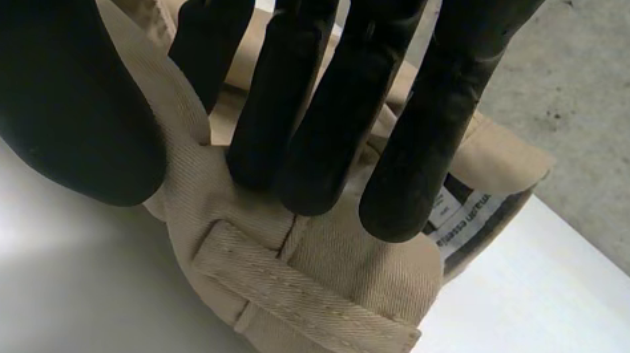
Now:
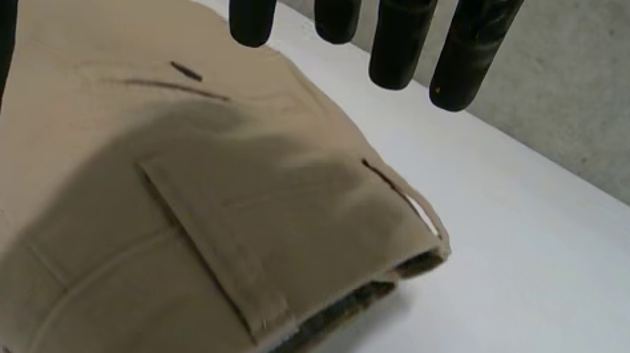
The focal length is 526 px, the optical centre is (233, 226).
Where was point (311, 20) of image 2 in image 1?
hidden
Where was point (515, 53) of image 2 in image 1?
[600, 148]
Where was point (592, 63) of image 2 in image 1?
out of view
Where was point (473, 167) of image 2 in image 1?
[537, 258]
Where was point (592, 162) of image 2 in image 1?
out of view
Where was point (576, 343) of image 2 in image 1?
out of view
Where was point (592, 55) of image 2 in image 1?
out of view
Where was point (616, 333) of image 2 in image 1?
out of view
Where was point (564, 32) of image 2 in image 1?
out of view
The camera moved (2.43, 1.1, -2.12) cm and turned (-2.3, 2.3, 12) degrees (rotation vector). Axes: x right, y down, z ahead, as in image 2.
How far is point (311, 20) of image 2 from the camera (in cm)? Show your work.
Same point in image 1: hidden, so can't triangulate
Depth ≈ 67.9 cm
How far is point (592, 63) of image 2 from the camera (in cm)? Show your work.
Same point in image 1: out of view, so can't triangulate
Depth ≈ 55.6 cm
